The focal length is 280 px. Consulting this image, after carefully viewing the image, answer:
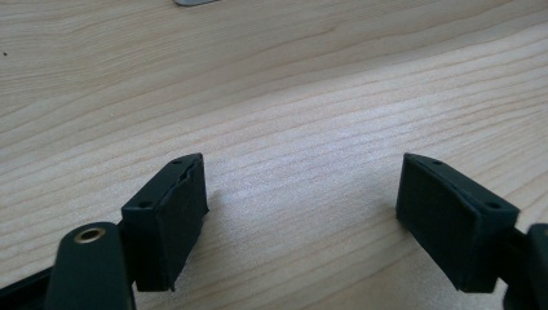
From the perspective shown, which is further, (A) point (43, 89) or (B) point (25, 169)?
(A) point (43, 89)

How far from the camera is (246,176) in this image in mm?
112

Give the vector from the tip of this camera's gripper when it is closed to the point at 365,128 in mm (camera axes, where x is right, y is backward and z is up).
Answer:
(30, -9, 19)

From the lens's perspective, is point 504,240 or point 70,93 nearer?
point 504,240

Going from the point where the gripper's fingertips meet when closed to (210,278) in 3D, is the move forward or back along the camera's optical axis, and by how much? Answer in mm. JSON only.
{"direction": "back", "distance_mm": 20}

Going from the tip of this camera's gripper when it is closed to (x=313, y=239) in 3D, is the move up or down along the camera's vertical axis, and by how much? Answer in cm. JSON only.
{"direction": "down", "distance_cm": 2.2}

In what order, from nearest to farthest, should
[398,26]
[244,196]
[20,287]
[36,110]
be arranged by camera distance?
[20,287] → [244,196] → [36,110] → [398,26]

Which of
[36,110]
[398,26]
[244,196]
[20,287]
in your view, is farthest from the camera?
[398,26]

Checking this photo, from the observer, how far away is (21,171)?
113mm

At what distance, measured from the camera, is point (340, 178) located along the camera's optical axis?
111 mm

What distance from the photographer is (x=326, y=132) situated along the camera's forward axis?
0.400 ft

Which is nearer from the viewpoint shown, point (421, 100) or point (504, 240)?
point (504, 240)

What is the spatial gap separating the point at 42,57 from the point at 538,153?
23.9cm

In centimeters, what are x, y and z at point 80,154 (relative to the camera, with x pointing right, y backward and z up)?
(-8.1, -11.7, 0.0)

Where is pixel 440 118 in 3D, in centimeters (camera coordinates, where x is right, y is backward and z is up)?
(7.4, -12.5, 1.7)

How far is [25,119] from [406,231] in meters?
0.168

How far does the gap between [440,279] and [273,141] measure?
7.8 cm

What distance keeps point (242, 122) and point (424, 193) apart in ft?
0.253

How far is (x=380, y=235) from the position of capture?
10.0 cm

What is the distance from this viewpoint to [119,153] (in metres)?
0.117

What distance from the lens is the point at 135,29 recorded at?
15.7 cm

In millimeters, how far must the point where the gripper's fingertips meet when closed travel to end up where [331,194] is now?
16

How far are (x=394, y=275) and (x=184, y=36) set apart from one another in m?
0.151

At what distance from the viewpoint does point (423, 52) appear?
0.146 meters

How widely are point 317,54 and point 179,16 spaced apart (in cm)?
8.4

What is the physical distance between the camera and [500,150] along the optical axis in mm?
117

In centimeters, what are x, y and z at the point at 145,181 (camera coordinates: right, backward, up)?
(-5.1, -11.1, -1.0)
